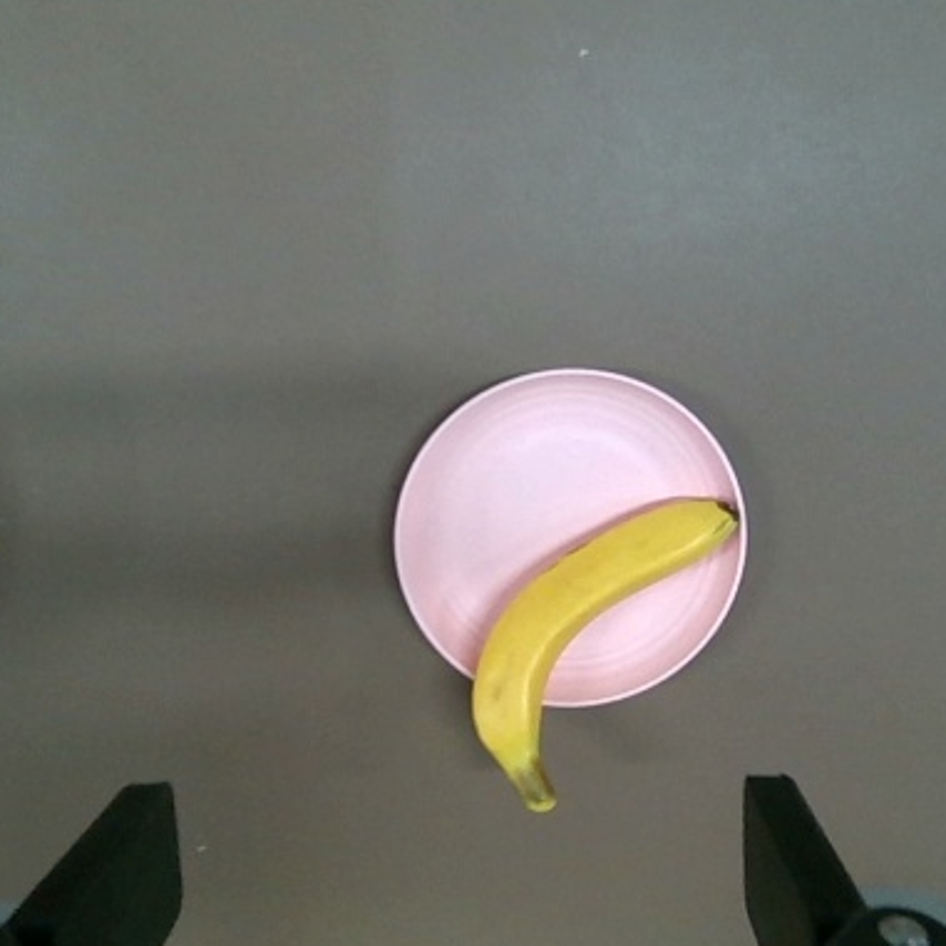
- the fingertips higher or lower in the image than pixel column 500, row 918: Higher
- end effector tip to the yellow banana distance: 37.7 centimeters
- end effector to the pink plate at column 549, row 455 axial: 38.0 centimeters
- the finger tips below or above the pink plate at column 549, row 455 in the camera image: Below
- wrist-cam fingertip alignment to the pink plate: Right: 2.8 centimeters, up: 1.0 centimeters
